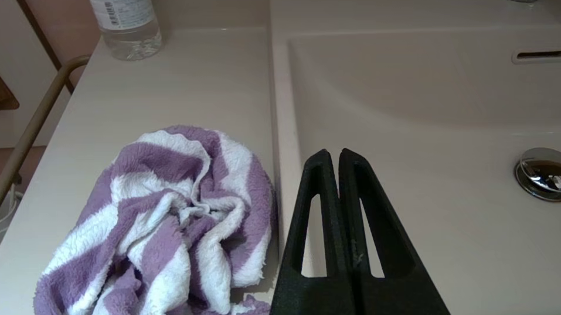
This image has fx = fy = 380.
**Question:** Tell me the distance from the camera to the purple-and-white striped towel located at (x=160, y=256). Answer in inches.
**Answer:** 8.6 inches

**Question:** I'd like the distance from the camera to the cream counter located at (x=177, y=86). Answer in inches.
**Answer:** 18.6 inches

**Question:** Of the two, the spot at (x=243, y=242) and the chrome drain plug located at (x=548, y=172), which is closest to the camera?
**Answer:** the spot at (x=243, y=242)

